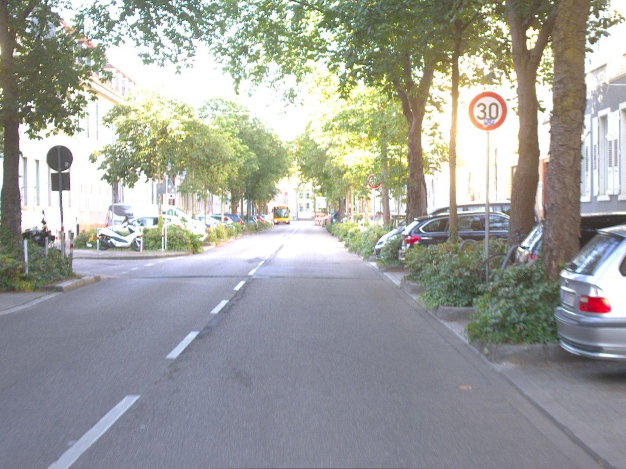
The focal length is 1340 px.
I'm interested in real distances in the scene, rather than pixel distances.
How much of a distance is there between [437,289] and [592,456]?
1231 cm

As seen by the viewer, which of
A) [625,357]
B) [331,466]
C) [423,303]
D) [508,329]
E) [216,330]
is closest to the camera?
[331,466]

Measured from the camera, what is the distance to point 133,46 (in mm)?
30397

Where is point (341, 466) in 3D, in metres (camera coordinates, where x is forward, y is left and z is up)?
(8.44, -0.18, -1.45)

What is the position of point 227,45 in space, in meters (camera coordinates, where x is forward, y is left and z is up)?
(31.58, 2.01, 4.43)

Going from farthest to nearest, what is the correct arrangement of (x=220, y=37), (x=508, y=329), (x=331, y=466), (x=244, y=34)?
(x=244, y=34)
(x=220, y=37)
(x=508, y=329)
(x=331, y=466)

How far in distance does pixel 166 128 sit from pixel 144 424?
44268 millimetres

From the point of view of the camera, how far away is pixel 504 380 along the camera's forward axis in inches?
515

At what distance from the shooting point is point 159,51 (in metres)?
29.4

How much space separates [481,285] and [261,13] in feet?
58.1

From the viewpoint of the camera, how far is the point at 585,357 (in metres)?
11.5

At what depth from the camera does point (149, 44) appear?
101ft

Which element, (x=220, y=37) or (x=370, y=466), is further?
(x=220, y=37)

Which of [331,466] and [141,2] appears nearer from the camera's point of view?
[331,466]

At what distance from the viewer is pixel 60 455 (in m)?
8.54

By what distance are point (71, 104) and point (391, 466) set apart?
65.9ft

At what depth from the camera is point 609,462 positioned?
28.8ft

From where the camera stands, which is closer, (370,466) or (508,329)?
(370,466)

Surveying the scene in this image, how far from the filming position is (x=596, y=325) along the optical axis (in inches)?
445

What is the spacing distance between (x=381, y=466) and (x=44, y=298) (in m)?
16.7

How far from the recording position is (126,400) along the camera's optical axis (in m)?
11.3

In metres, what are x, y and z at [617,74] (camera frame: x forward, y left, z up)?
(38.01, -8.62, 4.52)

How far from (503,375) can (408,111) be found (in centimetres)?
2996
